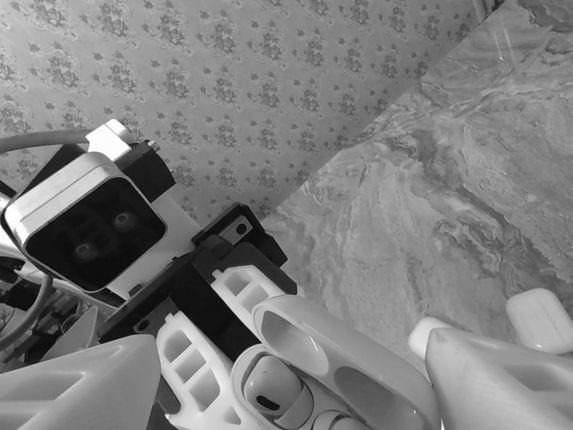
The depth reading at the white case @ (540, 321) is 311 mm.
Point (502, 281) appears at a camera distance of 370 mm.
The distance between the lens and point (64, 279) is 130 mm.
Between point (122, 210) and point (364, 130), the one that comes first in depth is point (122, 210).
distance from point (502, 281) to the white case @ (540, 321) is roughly 64 mm
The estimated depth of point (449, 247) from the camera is 432 mm.
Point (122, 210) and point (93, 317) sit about 773 mm from each other.
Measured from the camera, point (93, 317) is 771 mm away.
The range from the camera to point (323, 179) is 686 mm.
